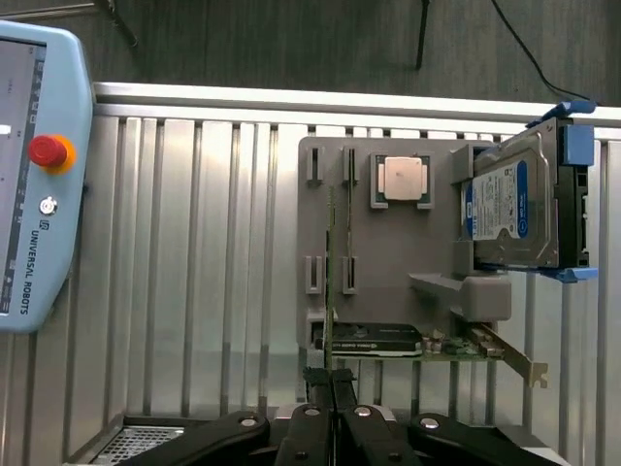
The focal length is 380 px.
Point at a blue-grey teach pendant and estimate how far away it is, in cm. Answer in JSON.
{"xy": [29, 176], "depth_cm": 36.2}
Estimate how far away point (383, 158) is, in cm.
38.6
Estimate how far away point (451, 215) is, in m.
0.396
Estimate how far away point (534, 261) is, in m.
0.271
